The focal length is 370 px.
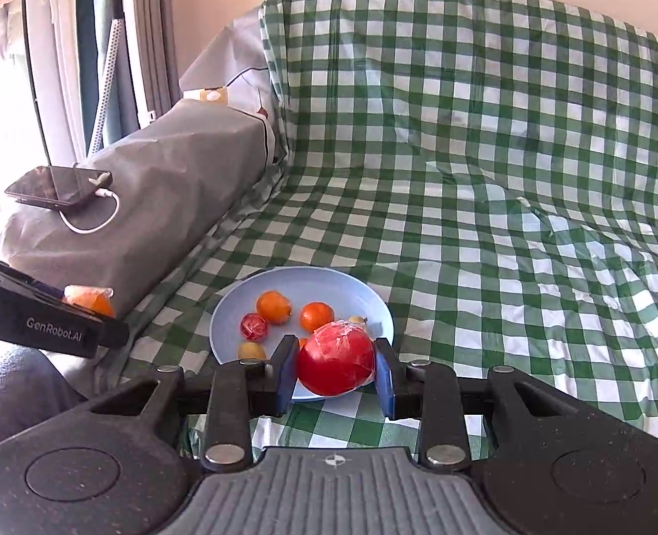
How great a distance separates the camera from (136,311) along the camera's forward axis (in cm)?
40.2

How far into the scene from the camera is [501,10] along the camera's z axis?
560 mm

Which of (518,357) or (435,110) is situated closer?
(518,357)

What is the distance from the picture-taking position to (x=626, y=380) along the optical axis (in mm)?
328

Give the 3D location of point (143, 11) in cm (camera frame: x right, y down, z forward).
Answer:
(-51.3, -69.1, 74.9)

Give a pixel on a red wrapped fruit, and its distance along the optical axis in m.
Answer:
(336, 365), 0.124 m

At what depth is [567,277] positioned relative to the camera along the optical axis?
19.43 inches

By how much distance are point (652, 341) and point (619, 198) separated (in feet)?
1.234

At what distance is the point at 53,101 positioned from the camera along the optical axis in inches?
33.47

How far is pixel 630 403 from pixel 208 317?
0.512 metres

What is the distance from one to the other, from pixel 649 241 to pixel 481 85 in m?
0.464

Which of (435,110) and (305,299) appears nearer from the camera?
(305,299)

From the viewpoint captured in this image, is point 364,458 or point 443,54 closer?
point 364,458

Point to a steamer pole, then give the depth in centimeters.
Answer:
[138, 47], 72.5 centimeters

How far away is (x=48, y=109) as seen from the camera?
2.779 feet

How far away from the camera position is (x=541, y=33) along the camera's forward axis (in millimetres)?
551

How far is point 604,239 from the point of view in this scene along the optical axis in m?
0.521

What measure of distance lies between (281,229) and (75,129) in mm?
883

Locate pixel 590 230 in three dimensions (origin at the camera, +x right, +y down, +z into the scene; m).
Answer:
(0.458, -0.062, 0.538)
